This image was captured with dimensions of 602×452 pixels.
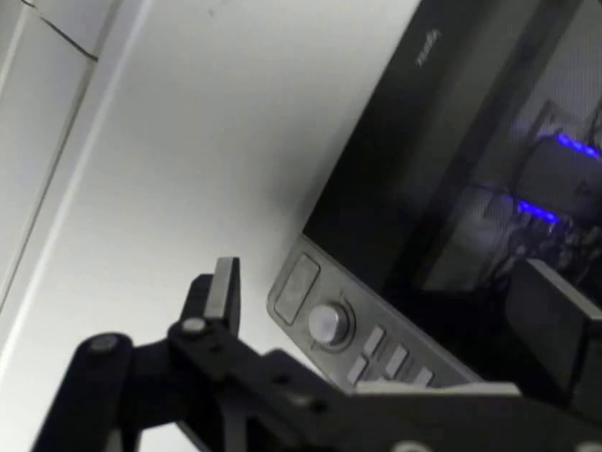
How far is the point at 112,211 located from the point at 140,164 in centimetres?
3.9

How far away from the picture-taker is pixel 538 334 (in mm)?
150

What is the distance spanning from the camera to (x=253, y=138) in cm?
41.3

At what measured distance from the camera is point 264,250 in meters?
0.470

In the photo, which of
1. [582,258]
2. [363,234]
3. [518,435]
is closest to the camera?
[518,435]

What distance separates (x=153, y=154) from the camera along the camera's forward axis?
0.370m

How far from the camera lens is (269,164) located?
0.432 metres

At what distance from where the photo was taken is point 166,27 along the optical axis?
34.5 cm

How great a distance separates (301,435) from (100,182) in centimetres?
31.3

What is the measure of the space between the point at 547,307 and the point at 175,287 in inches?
12.95

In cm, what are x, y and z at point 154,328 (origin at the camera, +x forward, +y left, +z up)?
(43.6, 12.2, -8.5)

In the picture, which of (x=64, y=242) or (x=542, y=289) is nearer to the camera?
(x=542, y=289)

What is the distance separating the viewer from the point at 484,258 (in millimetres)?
339

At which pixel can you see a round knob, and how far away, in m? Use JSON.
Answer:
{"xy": [329, 324], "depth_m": 0.410}

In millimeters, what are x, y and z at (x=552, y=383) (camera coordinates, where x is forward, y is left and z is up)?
(299, -139, -87)

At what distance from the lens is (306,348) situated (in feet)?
1.428

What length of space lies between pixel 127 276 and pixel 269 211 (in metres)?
0.129

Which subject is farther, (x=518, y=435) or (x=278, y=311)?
(x=278, y=311)
